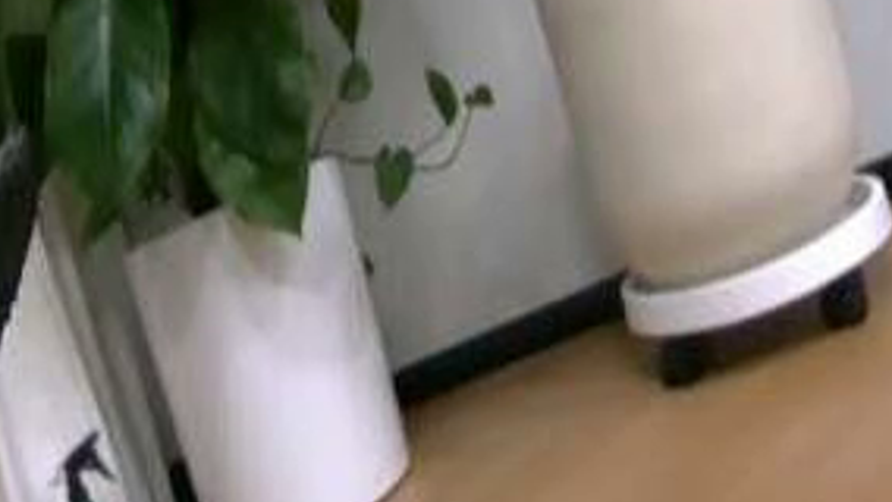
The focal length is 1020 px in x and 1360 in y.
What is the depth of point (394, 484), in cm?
165.1
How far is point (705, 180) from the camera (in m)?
1.393
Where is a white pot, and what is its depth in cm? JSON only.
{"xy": [259, 315], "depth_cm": 156.7}
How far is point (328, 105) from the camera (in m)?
2.069
